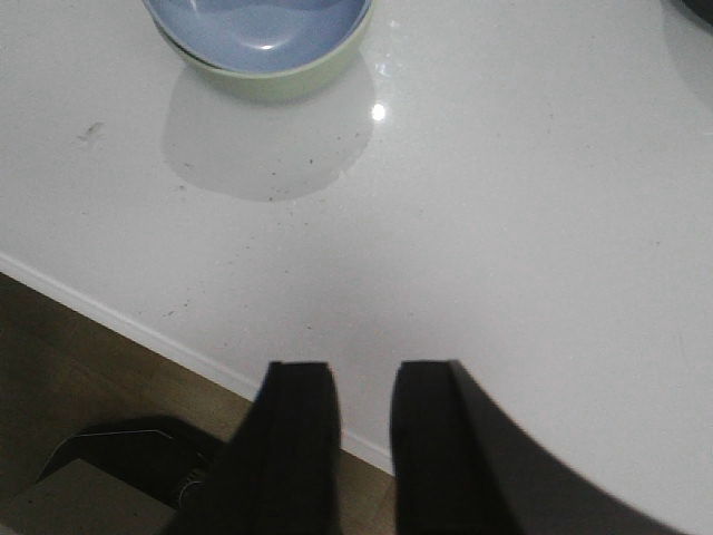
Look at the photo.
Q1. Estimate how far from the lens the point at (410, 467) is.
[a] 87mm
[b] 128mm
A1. a

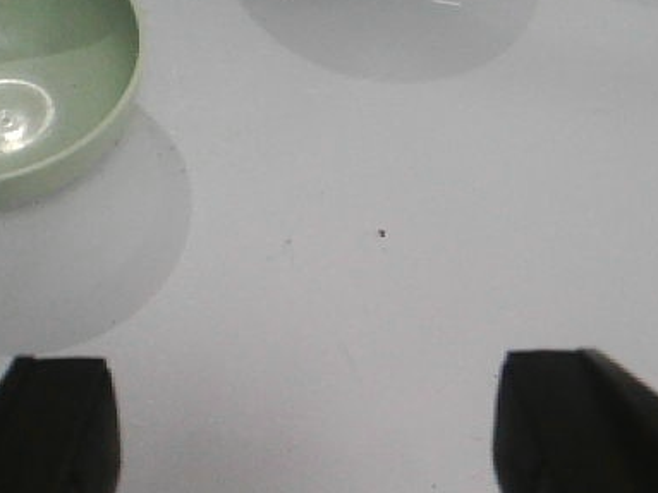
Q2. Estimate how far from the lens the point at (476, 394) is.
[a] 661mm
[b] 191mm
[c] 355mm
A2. c

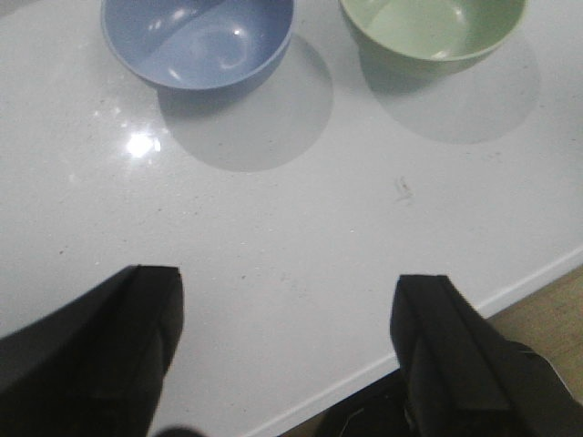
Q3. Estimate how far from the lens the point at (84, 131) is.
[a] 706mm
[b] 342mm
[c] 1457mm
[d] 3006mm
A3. b

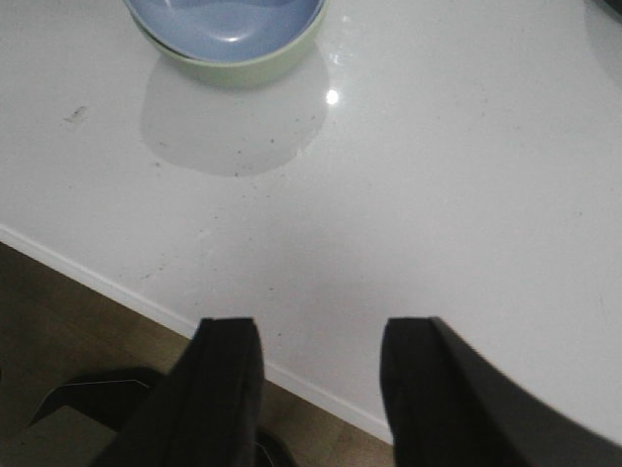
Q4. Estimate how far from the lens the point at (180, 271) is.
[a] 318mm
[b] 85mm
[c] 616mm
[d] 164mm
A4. a

